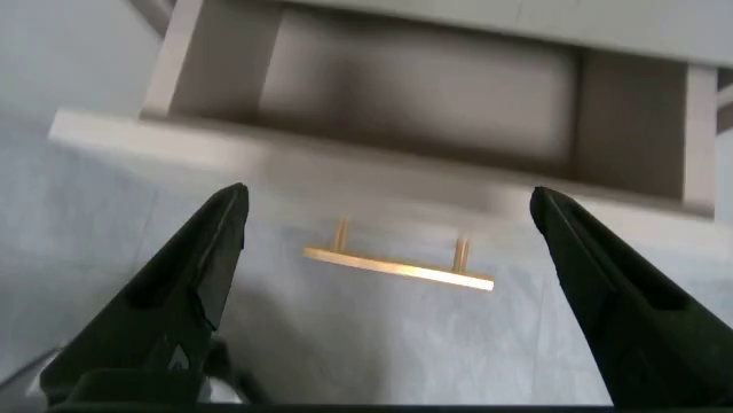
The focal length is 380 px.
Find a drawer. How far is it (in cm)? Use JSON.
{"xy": [391, 119], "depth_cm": 38.0}
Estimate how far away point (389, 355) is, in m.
0.670
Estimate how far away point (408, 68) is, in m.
0.382
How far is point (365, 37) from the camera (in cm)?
38.8
